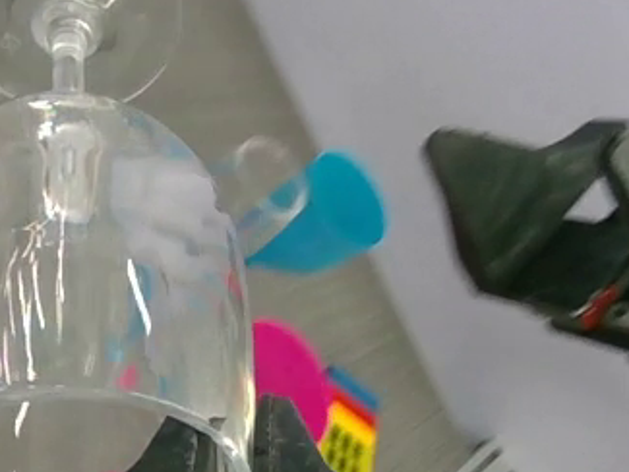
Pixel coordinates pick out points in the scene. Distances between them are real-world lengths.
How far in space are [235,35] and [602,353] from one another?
51.4 cm

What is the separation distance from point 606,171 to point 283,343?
299mm

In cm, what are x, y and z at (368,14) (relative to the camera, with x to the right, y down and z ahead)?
(5.6, -23.8, 93.6)

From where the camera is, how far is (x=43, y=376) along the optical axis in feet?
0.393

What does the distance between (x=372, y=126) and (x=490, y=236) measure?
2.045 feet

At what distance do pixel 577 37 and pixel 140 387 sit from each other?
0.775 meters

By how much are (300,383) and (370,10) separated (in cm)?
53.5

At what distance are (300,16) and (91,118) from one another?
85.9 cm

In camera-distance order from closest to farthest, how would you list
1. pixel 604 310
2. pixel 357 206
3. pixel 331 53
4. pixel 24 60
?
pixel 24 60 → pixel 604 310 → pixel 357 206 → pixel 331 53

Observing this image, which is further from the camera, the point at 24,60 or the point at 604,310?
the point at 604,310

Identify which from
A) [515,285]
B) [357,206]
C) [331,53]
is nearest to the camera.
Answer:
[515,285]

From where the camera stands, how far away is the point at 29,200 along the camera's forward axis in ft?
0.461

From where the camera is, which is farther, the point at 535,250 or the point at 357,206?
the point at 357,206

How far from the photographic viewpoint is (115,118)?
15.8cm

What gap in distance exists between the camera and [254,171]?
0.572 meters

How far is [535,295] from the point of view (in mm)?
343

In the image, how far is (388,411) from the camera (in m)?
0.839

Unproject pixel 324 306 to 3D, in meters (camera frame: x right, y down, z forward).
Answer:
(0.008, 0.072, 0.840)

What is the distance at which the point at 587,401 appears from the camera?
0.870 meters

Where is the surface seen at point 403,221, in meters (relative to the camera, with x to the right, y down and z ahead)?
(0.096, -0.014, 0.945)

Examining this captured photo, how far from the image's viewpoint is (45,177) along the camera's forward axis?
14.4cm

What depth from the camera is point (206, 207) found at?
0.530ft
